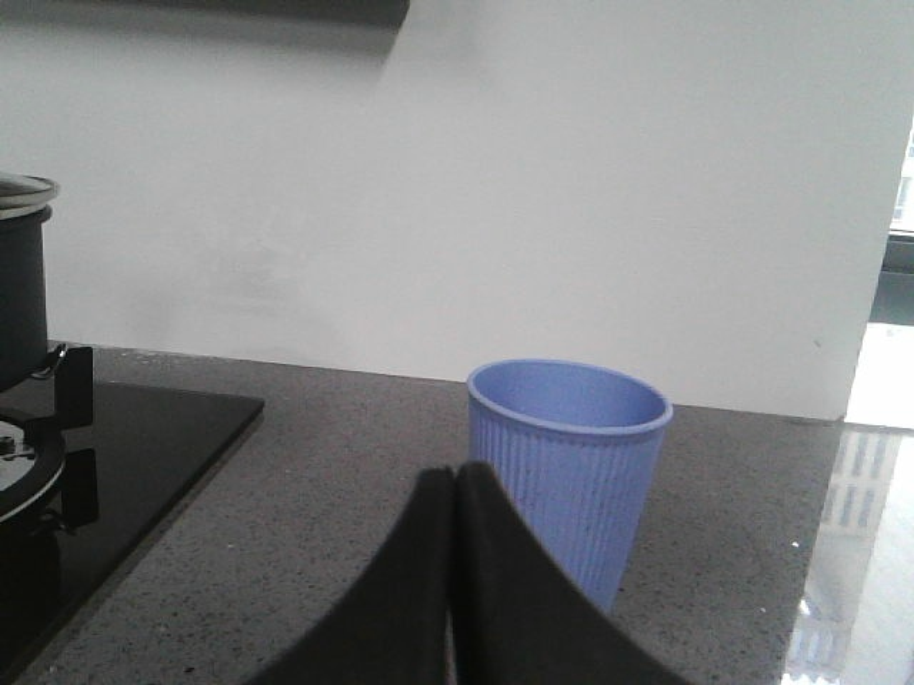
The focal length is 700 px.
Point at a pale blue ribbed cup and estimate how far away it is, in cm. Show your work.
Position in the image: (569, 431)
Opposite edges: (471, 448), (643, 501)
Apparent size = √((643 - 471)² + (501 - 448)²) = 180 px
Physical size ≈ 7.0 cm
Distance = focal length × physical size / apparent size = 700 × 7.0 / 180 = 27.2 cm
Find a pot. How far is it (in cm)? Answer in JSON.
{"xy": [23, 196], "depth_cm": 34.0}
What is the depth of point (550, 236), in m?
0.57
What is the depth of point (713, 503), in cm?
43.8
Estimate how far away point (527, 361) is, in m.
0.32
